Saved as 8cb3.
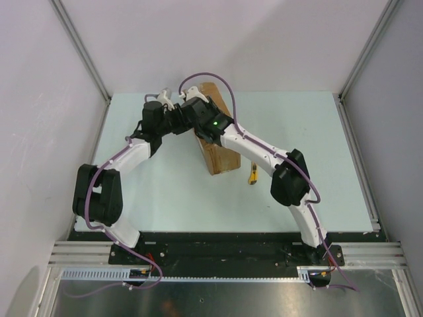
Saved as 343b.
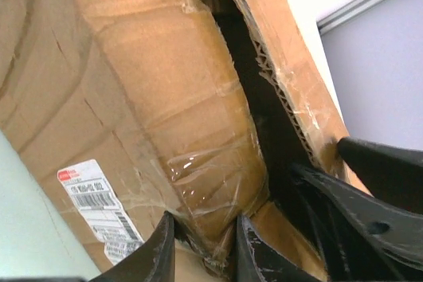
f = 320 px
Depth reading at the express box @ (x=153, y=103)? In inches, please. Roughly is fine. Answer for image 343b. 5 in
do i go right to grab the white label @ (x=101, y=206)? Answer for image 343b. No
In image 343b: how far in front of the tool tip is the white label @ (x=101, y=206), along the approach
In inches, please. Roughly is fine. 1 in
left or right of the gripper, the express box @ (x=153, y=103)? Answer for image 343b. Left
